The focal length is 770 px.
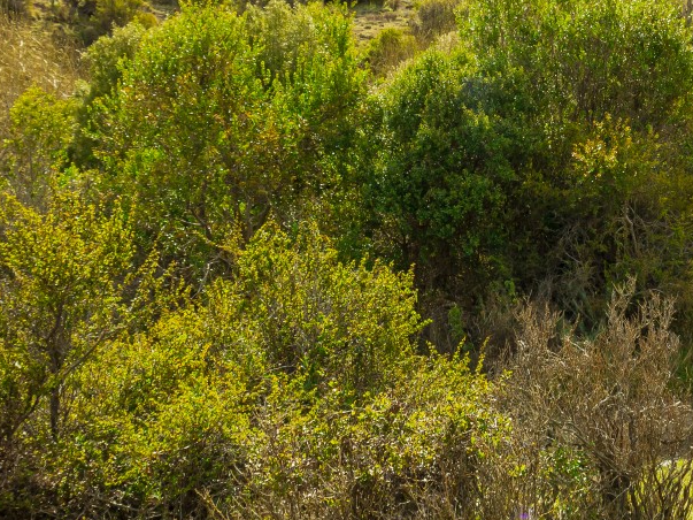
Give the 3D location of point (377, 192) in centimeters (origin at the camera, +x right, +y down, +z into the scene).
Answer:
(57, -115, 1324)

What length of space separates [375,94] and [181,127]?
137 inches

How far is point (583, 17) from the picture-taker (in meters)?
13.2

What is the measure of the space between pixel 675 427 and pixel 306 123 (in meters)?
9.46

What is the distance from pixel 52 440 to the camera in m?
7.02

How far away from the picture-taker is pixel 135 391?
299 inches

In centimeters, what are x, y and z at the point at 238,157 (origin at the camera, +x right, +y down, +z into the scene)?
(-180, -180, 1393)

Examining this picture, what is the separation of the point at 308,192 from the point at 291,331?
6200 mm

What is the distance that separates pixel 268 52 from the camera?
19022 mm

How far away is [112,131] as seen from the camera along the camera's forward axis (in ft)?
54.4

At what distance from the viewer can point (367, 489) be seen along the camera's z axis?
4.37 meters

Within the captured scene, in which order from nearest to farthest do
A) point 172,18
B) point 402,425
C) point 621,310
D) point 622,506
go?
point 402,425, point 622,506, point 621,310, point 172,18

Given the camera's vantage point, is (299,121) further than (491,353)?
Yes

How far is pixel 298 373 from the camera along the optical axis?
311 inches

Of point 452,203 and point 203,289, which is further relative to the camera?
point 452,203

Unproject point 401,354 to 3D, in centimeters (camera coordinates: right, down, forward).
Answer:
(61, 101, 825)

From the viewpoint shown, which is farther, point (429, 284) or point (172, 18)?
point (172, 18)

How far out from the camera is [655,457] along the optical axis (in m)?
6.07

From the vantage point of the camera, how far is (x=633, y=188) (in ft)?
40.0

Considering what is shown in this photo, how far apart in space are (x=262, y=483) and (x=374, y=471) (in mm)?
758

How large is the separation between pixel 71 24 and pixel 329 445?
121 ft

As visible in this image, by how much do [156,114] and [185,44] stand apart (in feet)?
4.86

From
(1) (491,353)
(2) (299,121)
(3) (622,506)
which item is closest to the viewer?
(3) (622,506)
